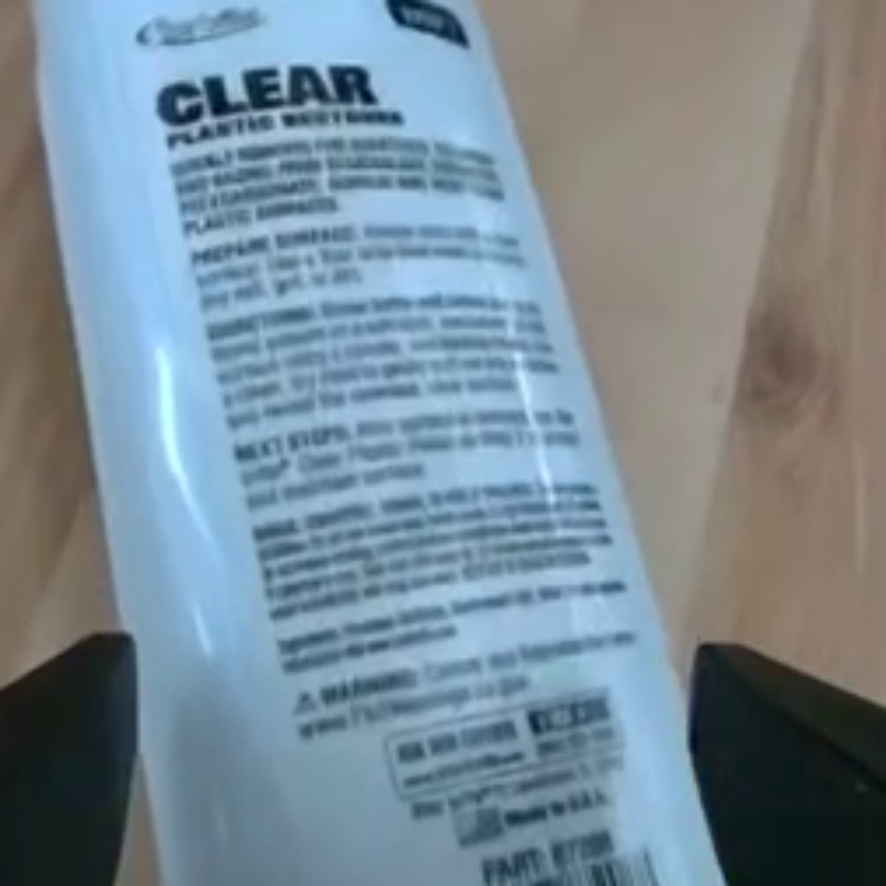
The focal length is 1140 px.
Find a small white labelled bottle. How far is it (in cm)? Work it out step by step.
Pixel: (393, 488)
Opposite edges: (108, 536), (609, 455)
Size in the image = sqrt((609 - 108)^2 + (536 - 455)^2) = 508 px
Actual size ≈ 6.1 cm
Distance from the camera = focal length * actual size / size in the image = 1140 * 6.1 / 508 = 13.7 cm
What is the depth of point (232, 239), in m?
0.131
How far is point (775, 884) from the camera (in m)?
0.089
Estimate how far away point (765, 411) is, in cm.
18.5
